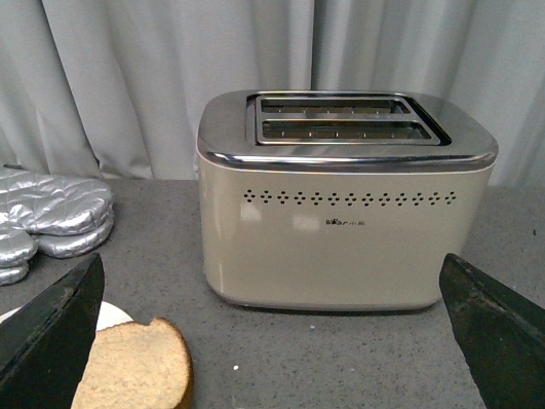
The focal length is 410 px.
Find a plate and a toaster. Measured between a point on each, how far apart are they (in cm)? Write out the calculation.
Plate: pixel (112, 315), depth ≈ 39.4 cm
Toaster: pixel (340, 195), depth ≈ 32.7 cm
Offset in the image plane ≈ 23.5 cm
Depth offset = 39.4 - 32.7 = 6.7 cm
Total distance = √(offset in the image plane² + depth offset²) = √(23.5² + 6.7²) = 24.4 cm
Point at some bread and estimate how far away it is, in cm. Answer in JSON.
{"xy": [140, 368], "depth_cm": 32.9}
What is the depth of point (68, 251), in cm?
47.8
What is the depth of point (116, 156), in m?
0.603
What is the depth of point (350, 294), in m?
0.389
